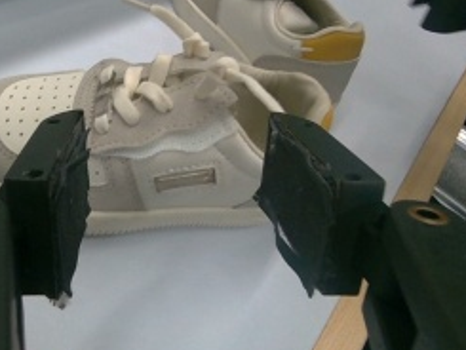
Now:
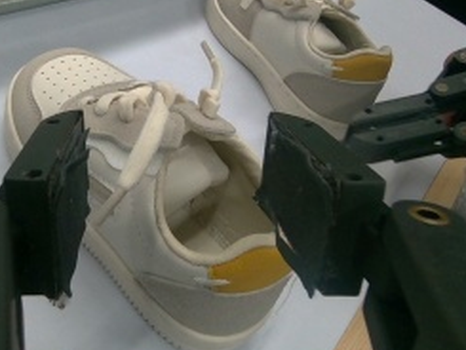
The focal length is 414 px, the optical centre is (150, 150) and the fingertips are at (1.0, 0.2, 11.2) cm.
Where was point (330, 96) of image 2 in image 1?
[300, 78]
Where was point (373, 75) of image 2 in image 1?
[345, 54]
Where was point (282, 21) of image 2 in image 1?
[248, 2]
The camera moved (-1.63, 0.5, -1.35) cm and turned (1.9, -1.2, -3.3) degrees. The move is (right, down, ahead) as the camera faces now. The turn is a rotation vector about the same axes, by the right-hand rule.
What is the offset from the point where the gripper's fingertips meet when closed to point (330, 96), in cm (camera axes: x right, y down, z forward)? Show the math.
Match in image 1: (300, 78)
Lens distortion: small
With the camera's turn undone = (300, 78) rotated by (-1.9, 1.2, 3.3) degrees = (313, 101)
Shift in x = 313 - 330 = -17 px
Pixels from centre = 313 - 150 = 163 px
Depth = (focal length × move right - pixels from centre × move ahead) / shift = (414 × (-1.63) - 163 × (-1.35)) / (-17) = (-674.82 - (-220.05)) / (-17) = -454.77 / (-17) = 26.8 cm
Right of the camera = (x - centre x) × depth / focal length = (330 - 150) × 26.8 / 414 = 11.7 cm
Down from the camera = (y - centre y) × depth / focal length = (96 - 150) × 26.8 / 414 = -3.5 cm
Offset = (right, down, depth) - fingertips = (11.7, -3.5, 26.8) - (1.0, 0.2, 11.2) = (10.7, -3.7, 15.6) cm
Would closing now pinch that exact spot? no
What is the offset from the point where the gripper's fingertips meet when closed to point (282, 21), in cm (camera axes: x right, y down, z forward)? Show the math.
Match in image 1: (248, 2)
Lens distortion: small
With the camera's turn undone = (248, 2) rotated by (-1.9, 1.2, 3.3) degrees = (264, 23)
Shift in x = 264 - 282 = -18 px
Pixels from centre = 264 - 150 = 114 px
Depth = (focal length × move right - pixels from centre × move ahead) / shift = (414 × (-1.63) - 114 × (-1.35)) / (-18) = (-674.82 - (-153.9)) / (-18) = -520.92 / (-18) = 28.9 cm
Right of the camera = (x - centre x) × depth / focal length = (282 - 150) × 28.9 / 414 = 9.2 cm
Down from the camera = (y - centre y) × depth / focal length = (21 - 150) × 28.9 / 414 = -9.0 cm
Offset = (right, down, depth) - fingertips = (9.2, -9.0, 28.9) - (1.0, 0.2, 11.2) = (8.2, -9.2, 17.7) cm
Would closing now pinch that exact spot? no
